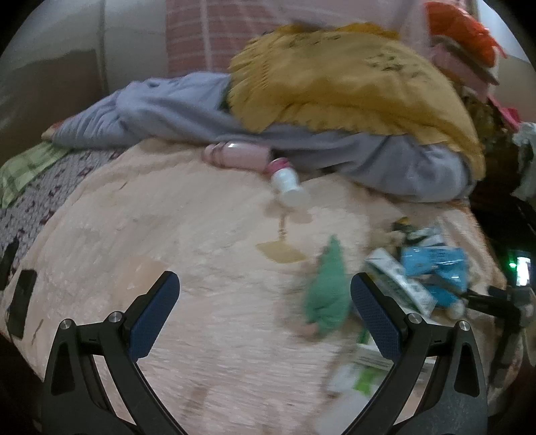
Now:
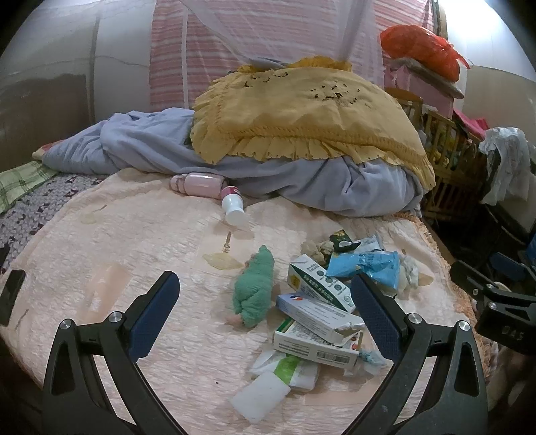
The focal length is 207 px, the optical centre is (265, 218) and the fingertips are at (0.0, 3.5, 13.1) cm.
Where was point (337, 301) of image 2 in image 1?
[414, 304]
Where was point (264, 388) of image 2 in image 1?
[352, 409]
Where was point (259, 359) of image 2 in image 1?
[337, 374]
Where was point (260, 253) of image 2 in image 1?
[332, 246]
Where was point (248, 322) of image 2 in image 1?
[324, 332]
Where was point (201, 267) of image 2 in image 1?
[255, 261]
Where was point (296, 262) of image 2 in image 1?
[373, 258]
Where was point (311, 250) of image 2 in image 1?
[382, 241]
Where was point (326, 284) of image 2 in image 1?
[404, 285]
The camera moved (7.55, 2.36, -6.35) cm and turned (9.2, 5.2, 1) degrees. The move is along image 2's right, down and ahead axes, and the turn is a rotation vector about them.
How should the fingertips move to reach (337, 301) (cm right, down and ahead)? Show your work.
Same point in image 1: (414, 304)
Lens distortion: too large to triangulate
Depth ≈ 25.2 cm
Right of the camera ≈ 9.8 cm
Down from the camera ≈ 11.2 cm
From the fingertips = (right, down, depth) − fingertips = (9.8, 11.2, 25.2) − (0.0, 3.5, 13.1) = (9.8, 7.7, 12.1) cm
Would the fingertips close on that exact spot? no
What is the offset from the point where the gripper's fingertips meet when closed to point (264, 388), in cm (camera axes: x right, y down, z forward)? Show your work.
Same point in image 1: (352, 409)
Lens distortion: too large to triangulate
Depth ≈ 15.9 cm
Right of the camera ≈ -0.1 cm
Down from the camera ≈ 17.4 cm
From the fingertips = (right, down, depth) − fingertips = (-0.1, 17.4, 15.9) − (0.0, 3.5, 13.1) = (-0.1, 13.9, 2.8) cm
Would the fingertips close on that exact spot? no
